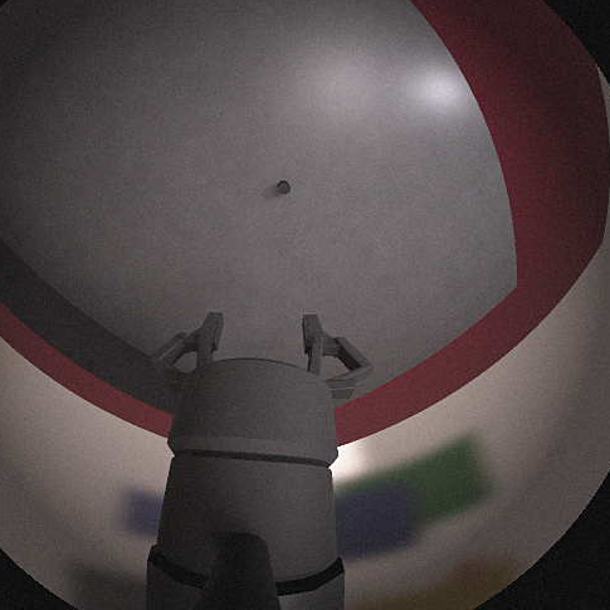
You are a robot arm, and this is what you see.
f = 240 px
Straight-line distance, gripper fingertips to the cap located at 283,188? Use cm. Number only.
23.3
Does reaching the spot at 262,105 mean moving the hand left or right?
left
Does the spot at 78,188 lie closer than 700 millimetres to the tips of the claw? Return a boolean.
true
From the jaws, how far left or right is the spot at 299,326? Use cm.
right 5.9
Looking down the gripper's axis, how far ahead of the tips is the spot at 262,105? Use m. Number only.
0.245
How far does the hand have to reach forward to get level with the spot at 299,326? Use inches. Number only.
9.8
